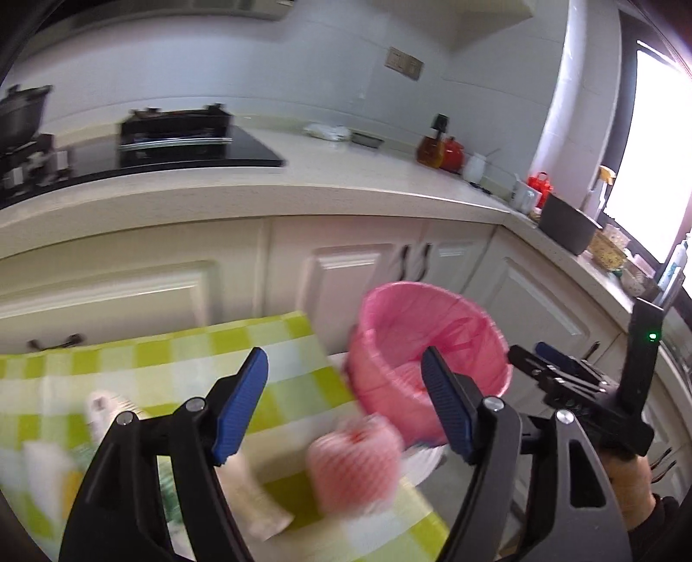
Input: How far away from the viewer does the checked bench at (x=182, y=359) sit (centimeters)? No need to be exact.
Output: It's roughly 28 cm from the lens.
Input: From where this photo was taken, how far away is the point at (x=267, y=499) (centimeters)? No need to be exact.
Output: Approximately 19 cm.
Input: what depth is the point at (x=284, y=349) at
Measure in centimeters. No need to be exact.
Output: Roughly 34 cm from the viewpoint.
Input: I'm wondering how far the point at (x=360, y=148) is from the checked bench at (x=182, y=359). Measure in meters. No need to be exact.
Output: About 0.66 m, straight-line.
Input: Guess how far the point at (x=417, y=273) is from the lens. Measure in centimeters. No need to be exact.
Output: About 55 cm from the camera.
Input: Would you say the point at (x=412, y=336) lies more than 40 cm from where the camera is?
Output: Yep
